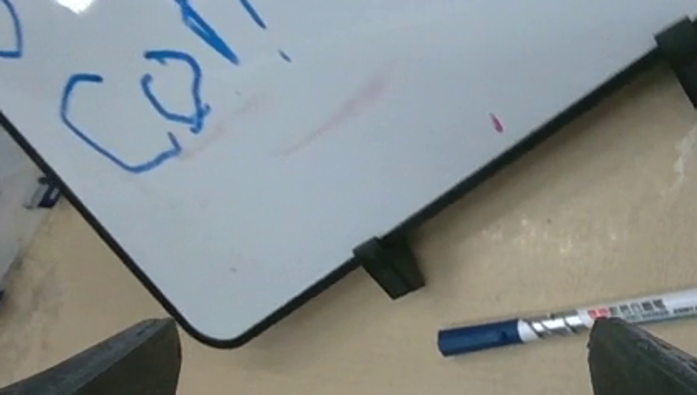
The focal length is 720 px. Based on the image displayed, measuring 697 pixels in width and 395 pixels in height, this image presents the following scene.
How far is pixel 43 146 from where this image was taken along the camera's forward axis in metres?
0.36

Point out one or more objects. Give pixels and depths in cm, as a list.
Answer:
- board [419, 47]: 28.2 cm

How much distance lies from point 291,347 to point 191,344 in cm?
8.1

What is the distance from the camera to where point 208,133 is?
32.9cm

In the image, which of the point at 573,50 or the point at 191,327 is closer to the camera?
the point at 573,50

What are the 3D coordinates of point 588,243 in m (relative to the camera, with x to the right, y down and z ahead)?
(0.100, 0.019, 0.294)

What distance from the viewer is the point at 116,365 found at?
0.11m

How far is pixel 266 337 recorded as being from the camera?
401mm

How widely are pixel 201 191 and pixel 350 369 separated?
11.6 centimetres

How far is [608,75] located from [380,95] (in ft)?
0.29

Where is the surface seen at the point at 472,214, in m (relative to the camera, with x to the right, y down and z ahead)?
(0.057, 0.008, 0.328)

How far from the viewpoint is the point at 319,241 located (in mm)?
331

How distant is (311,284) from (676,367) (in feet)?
0.80

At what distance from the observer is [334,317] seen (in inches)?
14.67

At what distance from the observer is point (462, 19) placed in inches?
10.72

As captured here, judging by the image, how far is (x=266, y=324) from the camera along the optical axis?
36.0 cm

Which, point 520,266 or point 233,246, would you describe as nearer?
point 520,266

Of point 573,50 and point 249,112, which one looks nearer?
point 573,50
